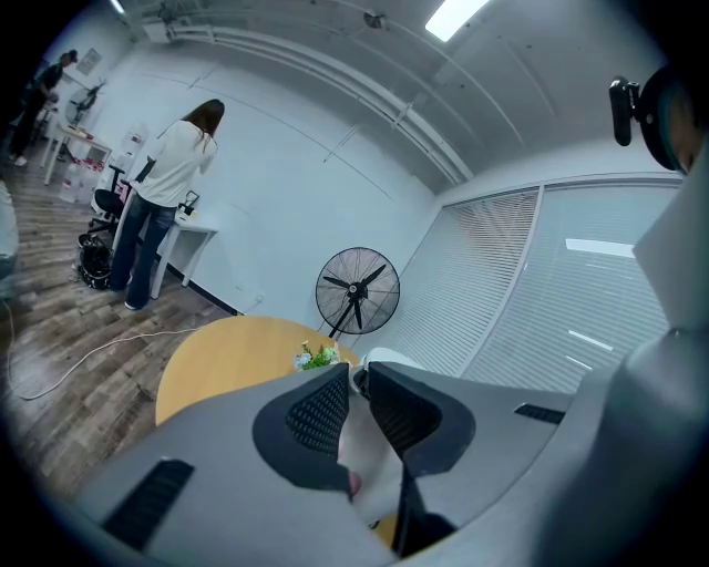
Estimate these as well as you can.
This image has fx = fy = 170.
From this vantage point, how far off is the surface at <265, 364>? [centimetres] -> 46.5
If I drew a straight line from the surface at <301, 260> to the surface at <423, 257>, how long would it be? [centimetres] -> 120.4
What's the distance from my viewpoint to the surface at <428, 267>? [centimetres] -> 137.0
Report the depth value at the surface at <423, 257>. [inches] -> 59.1
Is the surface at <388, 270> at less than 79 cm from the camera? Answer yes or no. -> no
